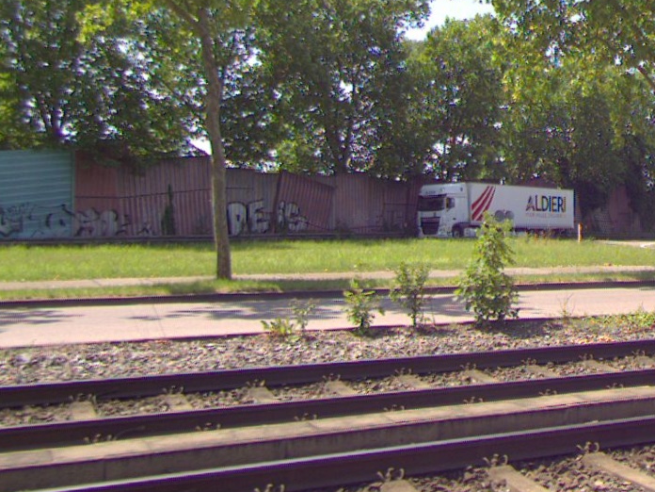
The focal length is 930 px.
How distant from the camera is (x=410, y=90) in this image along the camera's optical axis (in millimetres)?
61595

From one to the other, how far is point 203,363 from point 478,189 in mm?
56730

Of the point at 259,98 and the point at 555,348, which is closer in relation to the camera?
the point at 555,348

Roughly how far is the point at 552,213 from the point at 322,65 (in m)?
23.6

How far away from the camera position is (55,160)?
49.2 metres

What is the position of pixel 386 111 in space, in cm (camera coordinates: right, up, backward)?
(399, 858, -6187)

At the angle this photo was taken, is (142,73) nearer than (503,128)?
Yes

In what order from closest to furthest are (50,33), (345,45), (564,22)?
(564,22)
(50,33)
(345,45)

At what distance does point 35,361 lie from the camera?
30.2ft

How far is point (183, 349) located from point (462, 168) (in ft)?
193

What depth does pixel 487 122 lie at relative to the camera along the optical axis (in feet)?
229

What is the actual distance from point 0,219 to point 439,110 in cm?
3306

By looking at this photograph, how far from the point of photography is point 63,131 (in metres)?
50.0

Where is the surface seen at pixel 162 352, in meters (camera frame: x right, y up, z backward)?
(-1.54, -0.98, -9.60)

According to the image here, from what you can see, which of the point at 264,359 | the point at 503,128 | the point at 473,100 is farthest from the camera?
the point at 503,128

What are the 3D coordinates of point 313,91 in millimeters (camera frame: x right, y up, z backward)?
(-665, 8701, -55658)

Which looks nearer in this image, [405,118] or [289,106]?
[289,106]

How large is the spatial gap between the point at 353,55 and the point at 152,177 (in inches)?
605

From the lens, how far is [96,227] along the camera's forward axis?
5082 centimetres

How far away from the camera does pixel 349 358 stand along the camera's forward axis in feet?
27.8

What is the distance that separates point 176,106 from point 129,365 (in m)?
48.8

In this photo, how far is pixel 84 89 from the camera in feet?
156

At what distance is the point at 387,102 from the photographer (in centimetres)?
6149
